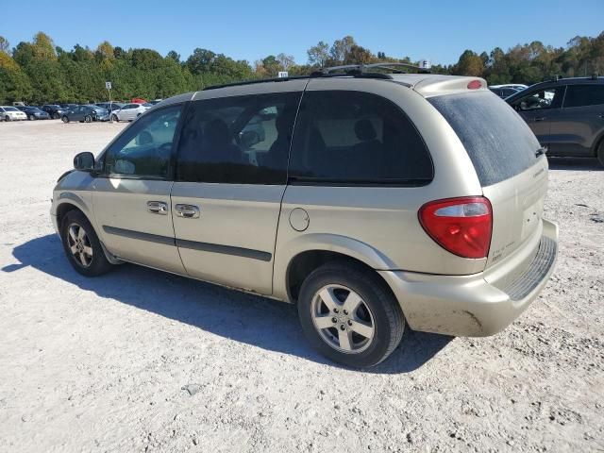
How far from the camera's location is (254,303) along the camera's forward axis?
4199 millimetres

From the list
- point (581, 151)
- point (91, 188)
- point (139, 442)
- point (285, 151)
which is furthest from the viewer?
point (581, 151)

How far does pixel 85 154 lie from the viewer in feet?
15.3

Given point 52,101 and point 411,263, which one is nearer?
point 411,263

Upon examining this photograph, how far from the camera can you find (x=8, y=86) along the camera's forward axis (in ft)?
217

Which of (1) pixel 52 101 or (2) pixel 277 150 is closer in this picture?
(2) pixel 277 150

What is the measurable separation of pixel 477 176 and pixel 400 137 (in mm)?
481

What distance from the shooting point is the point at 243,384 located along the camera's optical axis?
3.03 meters

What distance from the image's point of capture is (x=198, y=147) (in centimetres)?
373

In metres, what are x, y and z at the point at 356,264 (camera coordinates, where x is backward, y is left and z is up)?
(-2.97, -0.34, -0.24)

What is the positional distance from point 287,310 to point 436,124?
2.08 meters

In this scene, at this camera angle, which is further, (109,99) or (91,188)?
(109,99)

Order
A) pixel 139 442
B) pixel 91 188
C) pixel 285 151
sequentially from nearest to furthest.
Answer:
pixel 139 442 → pixel 285 151 → pixel 91 188

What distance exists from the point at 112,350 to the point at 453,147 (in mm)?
2748

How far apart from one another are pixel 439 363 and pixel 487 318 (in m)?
0.62

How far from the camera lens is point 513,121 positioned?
10.9ft

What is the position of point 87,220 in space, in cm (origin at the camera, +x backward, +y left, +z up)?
(-483, 217, 6)

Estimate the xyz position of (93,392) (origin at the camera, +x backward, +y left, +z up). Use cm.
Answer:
(-302, 132, -105)

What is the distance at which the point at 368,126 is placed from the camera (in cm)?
291

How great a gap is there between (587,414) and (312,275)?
1.71 metres

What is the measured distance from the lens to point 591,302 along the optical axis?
3.80m

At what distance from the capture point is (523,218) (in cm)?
298

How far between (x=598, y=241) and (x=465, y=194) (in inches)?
142
